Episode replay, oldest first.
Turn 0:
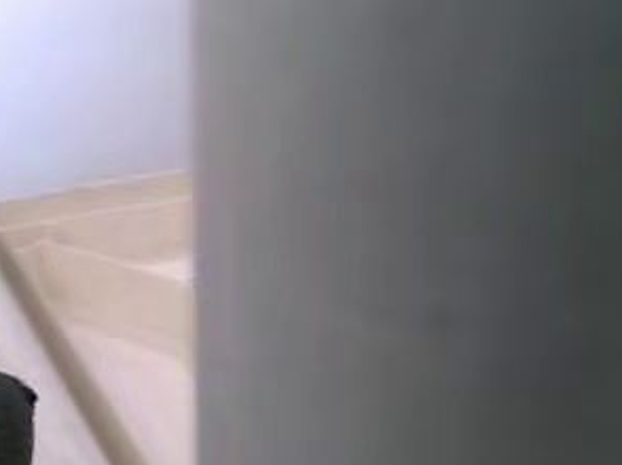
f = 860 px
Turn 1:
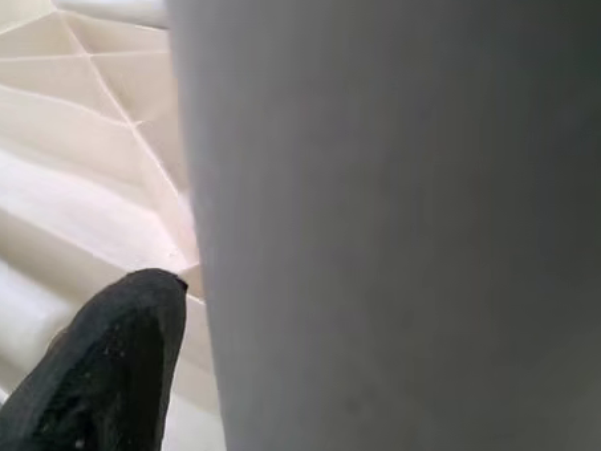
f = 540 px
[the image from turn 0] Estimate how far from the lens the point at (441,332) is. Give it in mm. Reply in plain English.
The depth is 66 mm.
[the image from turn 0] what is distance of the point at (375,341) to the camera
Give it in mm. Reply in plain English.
Depth: 70 mm.
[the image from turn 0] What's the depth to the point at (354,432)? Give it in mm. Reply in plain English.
The camera is 72 mm from the point at (354,432).
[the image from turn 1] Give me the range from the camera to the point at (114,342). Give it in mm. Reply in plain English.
I'd say 66 mm.
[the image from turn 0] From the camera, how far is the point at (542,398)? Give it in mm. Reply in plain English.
It's about 65 mm away.
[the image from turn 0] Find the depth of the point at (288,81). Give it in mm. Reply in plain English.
About 74 mm from the camera.
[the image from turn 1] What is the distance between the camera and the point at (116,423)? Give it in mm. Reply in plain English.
The point at (116,423) sits about 63 mm away.
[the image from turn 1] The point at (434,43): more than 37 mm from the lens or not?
Yep
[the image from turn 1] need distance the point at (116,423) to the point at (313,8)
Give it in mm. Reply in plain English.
Looks like 53 mm.
